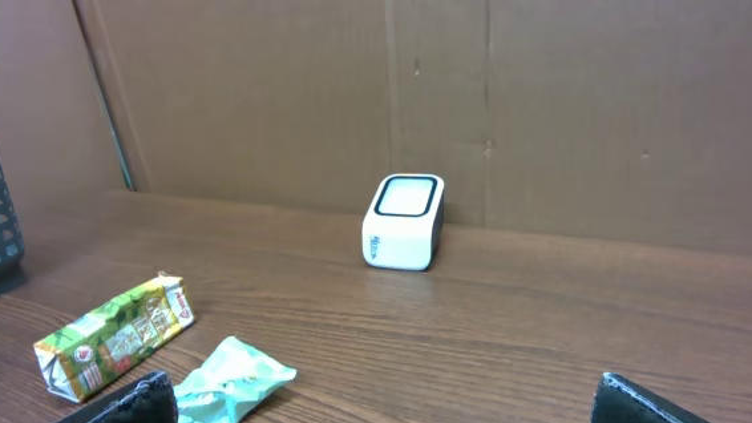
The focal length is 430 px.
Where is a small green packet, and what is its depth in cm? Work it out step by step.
Location: (88, 353)
Endpoints: (99, 307), (132, 365)
Size in the image = √((132 − 99)² + (365 − 307)²) = 67 px
True size ≈ 6.2 cm
Depth = focal length × true size / size in the image = 430 × 6.2 / 67 = 39.8 cm
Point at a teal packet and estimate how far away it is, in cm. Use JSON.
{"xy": [221, 391], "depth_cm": 33.8}
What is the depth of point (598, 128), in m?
0.539
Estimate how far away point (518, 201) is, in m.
0.618
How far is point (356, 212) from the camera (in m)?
0.755
